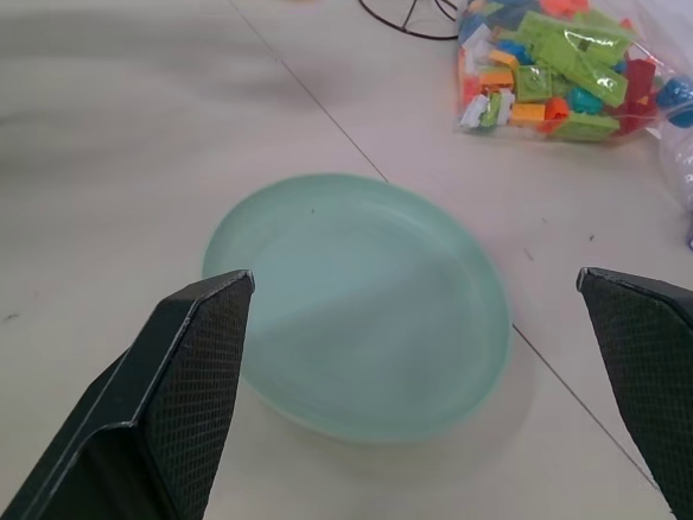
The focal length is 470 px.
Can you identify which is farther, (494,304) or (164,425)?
(494,304)

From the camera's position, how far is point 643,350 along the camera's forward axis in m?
0.08

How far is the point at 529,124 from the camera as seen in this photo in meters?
0.46

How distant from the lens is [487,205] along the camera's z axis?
419 mm

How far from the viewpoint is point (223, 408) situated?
3.29 inches

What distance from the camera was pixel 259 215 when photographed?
1.054 ft

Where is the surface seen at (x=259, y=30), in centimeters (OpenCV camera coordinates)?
(-9.9, -26.2, 53.0)

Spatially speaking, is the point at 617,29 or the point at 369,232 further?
the point at 617,29

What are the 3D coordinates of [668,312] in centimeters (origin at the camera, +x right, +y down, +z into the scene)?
(5.1, 0.8, 7.3)

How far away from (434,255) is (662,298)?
0.877ft

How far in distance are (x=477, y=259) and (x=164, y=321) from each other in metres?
0.29

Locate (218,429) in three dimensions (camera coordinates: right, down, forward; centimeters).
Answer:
(-2.2, 2.9, 8.1)

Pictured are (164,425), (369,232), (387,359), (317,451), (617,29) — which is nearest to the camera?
(164,425)

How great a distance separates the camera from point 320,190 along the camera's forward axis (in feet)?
1.11

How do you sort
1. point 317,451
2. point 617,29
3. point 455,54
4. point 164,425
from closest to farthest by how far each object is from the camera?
point 164,425 → point 317,451 → point 617,29 → point 455,54

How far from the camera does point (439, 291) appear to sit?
1.065 feet

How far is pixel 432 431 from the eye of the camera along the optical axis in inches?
9.45

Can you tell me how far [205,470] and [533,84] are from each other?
480mm

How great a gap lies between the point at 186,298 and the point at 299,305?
214mm

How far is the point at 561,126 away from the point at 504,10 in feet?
0.46

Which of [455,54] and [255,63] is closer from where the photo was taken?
[255,63]

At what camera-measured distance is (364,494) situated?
0.739 ft

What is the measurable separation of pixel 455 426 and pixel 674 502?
0.654 feet
